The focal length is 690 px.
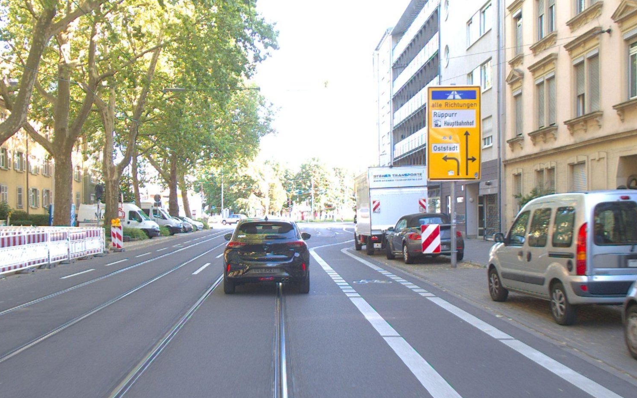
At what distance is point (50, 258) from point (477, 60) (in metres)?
24.5

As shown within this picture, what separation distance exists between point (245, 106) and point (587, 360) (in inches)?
2559

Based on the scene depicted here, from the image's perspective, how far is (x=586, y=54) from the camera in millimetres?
24247

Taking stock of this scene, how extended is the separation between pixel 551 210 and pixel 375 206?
15.1 metres

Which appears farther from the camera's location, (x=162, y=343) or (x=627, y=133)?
(x=627, y=133)

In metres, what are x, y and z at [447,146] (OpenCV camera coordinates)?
(3.57, -1.39, 19.29)

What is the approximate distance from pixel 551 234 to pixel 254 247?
5329 millimetres

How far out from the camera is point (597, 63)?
23.7 meters

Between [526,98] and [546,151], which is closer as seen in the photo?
[546,151]

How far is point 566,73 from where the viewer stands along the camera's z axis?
25786 millimetres

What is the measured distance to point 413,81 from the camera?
57.6 m

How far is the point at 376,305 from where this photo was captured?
1159 cm

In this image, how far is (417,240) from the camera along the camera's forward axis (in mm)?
20968

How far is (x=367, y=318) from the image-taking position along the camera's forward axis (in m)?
10.2

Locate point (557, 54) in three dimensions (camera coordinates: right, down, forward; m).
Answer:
(9.08, -5.22, 26.67)

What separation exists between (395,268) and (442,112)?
14.2ft

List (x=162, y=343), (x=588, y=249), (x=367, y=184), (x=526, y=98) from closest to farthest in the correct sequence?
(x=162, y=343) → (x=588, y=249) → (x=367, y=184) → (x=526, y=98)

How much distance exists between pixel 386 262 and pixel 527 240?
1157 centimetres

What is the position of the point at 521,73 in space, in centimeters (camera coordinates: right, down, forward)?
(877, -519, 3029)

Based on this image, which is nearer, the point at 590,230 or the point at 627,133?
the point at 590,230

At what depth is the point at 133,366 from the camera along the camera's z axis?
23.2ft

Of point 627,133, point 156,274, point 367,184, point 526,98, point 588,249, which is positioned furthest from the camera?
point 526,98

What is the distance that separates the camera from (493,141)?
113 ft
